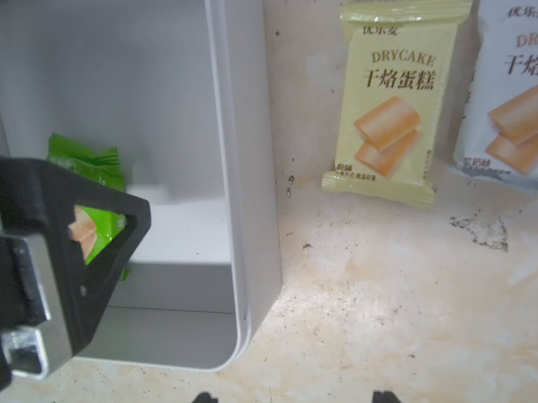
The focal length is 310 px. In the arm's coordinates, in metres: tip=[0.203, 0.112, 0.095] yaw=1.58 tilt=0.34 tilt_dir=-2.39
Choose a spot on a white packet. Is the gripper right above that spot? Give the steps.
White packet: at (537, 76)
Where the gripper would land: (334, 280)
Gap right in the picture ≈ 0.082 m
Gap up in the picture ≈ 0.096 m
Picture right, in the arm's axes = (cos(yaw), sin(yaw)) = (cos(1.58), sin(1.58)) = (-0.009, 1.000)
Picture up, in the arm's axes = (-sin(yaw), cos(yaw)) = (-1.000, -0.009)
Move = gap right × picture right + gap up × picture up = 0.082 × (-0.009, 1.000) + 0.096 × (-1.000, -0.009) = (-0.097, 0.081) m
Goal = tip + move = (0.203, 0.112) + (-0.097, 0.081) = (0.106, 0.193) m
Length of the move = √((-0.097)² + 0.081²) = 0.126 m
Lined up (within 0.02 m)? 0.126 ≥ 0.02, so no
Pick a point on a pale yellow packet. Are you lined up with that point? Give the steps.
Pale yellow packet: at (391, 103)
Where the gripper would land: (334, 280)
Gap right in the picture ≈ 0.025 m
Gap up in the picture ≈ 0.088 m
Picture right, in the arm's axes = (cos(yaw), sin(yaw)) = (cos(1.58), sin(1.58)) = (-0.009, 1.000)
Picture up, in the arm's axes = (-sin(yaw), cos(yaw)) = (-1.000, -0.009)
Move = gap right × picture right + gap up × picture up = 0.025 × (-0.009, 1.000) + 0.088 × (-1.000, -0.009) = (-0.088, 0.024) m
Goal = tip + move = (0.203, 0.112) + (-0.088, 0.024) = (0.115, 0.136) m
Length of the move = √((-0.088)² + 0.024²) = 0.091 m
Lined up (within 0.02 m)? 0.091 ≥ 0.02, so no
